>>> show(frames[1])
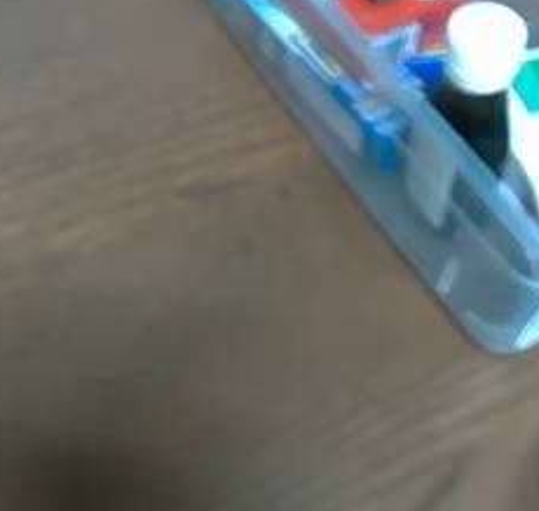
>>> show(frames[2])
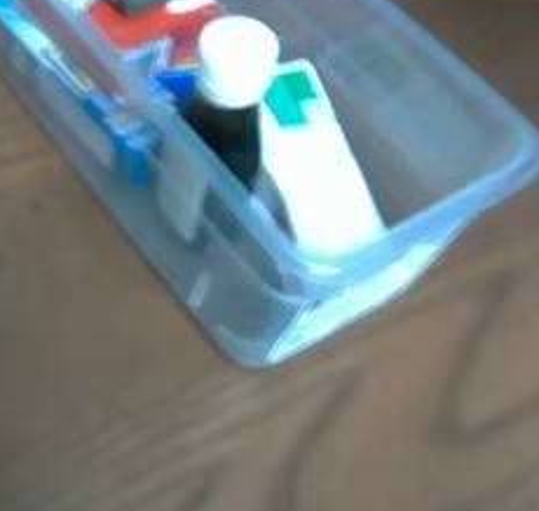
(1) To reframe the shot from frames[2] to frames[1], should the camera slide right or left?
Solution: left
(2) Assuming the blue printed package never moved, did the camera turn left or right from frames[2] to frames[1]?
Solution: left
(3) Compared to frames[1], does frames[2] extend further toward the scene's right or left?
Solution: right
